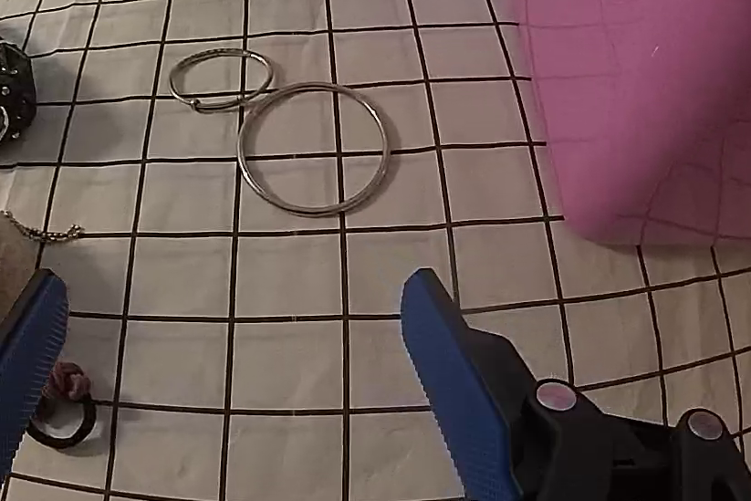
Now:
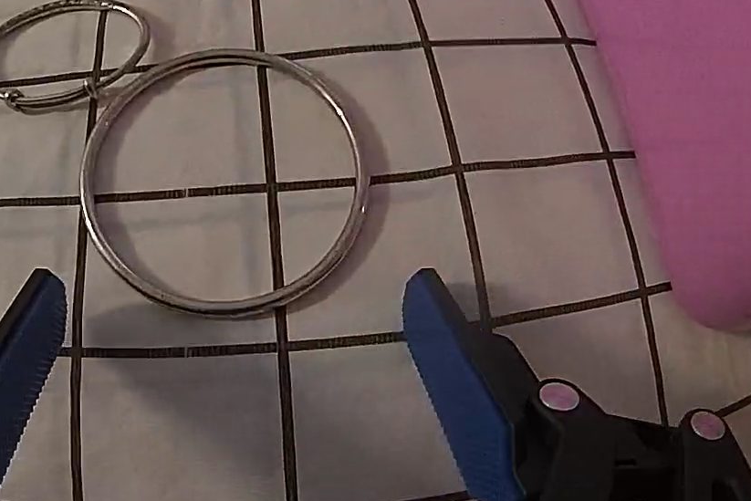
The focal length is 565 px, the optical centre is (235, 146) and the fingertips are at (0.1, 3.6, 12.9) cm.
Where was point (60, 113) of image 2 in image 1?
[222, 113]
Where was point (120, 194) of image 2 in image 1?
[259, 156]
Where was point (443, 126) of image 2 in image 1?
[432, 128]
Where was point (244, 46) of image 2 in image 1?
[325, 80]
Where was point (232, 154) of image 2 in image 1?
[319, 137]
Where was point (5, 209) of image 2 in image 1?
[192, 163]
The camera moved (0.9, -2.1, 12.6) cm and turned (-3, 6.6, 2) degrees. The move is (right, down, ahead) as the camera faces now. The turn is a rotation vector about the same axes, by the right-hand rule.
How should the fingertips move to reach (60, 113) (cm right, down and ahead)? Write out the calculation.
Match in image 1: (222, 113)
Lens distortion: small
Corrected for the turn = (222, 113) rotated by (3, -6.6, -2) degrees = (155, 84)
Shift in x = 155 - 60 = 95 px
Pixels from centre = 155 - 235 = -80 px
Depth = (focal length × move right - pixels from centre × move ahead) / shift = (565 × 0.9 - (-80) × 12.6) / 95 = (508.5 - (-1008)) / 95 = 1516.5 / 95 = 16.0 cm
Right of the camera ≈ -5.1 cm
Down from the camera ≈ -1.0 cm
Offset = (right, down, depth) - fingertips = (-5.1, -1.0, 16.0) - (0.1, 3.6, 12.9) = (-5.2, -4.6, 3.1) cm
Is that point where the fingertips would close? no
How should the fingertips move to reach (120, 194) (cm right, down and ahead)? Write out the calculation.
Match in image 1: (259, 156)
Lens distortion: small
Corrected for the turn = (259, 156) rotated by (3, -6.6, -2) degrees = (194, 127)
Shift in x = 194 - 120 = 74 px
Pixels from centre = 194 - 235 = -41 px
Depth = (focal length × move right - pixels from centre × move ahead) / shift = (565 × 0.9 - (-41) × 12.6) / 74 = (508.5 - (-516.6)) / 74 = 1025.1 / 74 = 13.9 cm
Right of the camera = (x - centre x) × depth / focal length = (120 - 235) × 13.9 / 565 = -2.8 cm
Down from the camera = (y - centre y) × depth / focal length = (194 - 146) × 13.9 / 565 = 1.2 cm
Offset = (right, down, depth) - fingertips = (-2.8, 1.2, 13.9) - (0.1, 3.6, 12.9) = (-2.9, -2.4, 1.0) cm
Is that point where the fingertips would close? no
